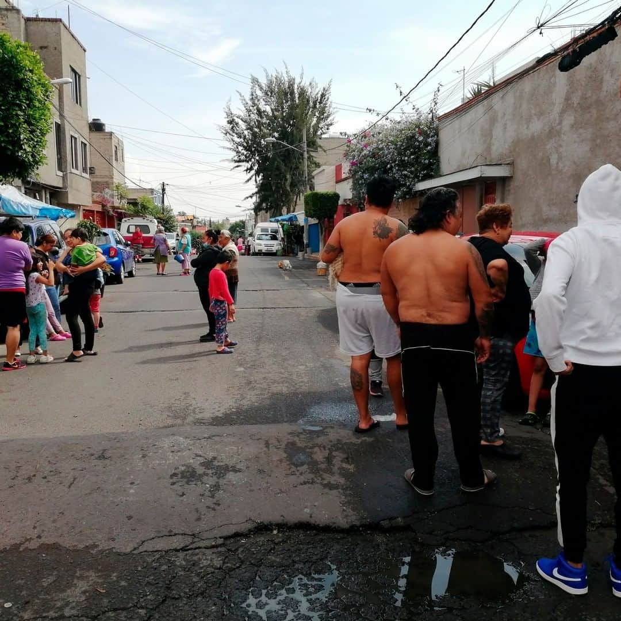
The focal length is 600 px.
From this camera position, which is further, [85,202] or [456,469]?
[85,202]

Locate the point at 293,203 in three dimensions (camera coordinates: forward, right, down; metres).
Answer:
(44.88, -1.28, -8.04)

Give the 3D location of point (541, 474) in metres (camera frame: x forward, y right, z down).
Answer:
(3.83, 1.49, 1.06)

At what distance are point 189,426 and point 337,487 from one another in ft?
5.41

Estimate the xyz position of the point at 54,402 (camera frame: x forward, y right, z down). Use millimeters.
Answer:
(5777, -2485, 895)

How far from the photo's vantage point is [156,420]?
522 cm

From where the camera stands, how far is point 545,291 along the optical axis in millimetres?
2564

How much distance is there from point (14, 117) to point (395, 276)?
12055 millimetres

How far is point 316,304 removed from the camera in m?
13.1

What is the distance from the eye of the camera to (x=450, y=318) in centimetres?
335

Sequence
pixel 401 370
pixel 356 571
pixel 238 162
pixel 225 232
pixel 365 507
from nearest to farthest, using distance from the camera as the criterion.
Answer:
pixel 356 571
pixel 365 507
pixel 401 370
pixel 225 232
pixel 238 162

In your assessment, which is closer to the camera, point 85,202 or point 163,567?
point 163,567

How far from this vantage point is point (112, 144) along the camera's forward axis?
124 feet

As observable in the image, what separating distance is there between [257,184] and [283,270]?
22352mm

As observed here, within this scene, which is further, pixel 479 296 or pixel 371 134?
pixel 371 134

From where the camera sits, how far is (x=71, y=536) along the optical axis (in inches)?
124

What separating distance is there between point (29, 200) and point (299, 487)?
42.0 ft

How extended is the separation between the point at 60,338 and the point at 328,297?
6.80 metres

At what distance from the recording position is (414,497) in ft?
11.6

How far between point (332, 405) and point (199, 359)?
2625 millimetres

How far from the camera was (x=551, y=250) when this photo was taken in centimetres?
264

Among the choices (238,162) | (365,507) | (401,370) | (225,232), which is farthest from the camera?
(238,162)

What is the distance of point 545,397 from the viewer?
501cm
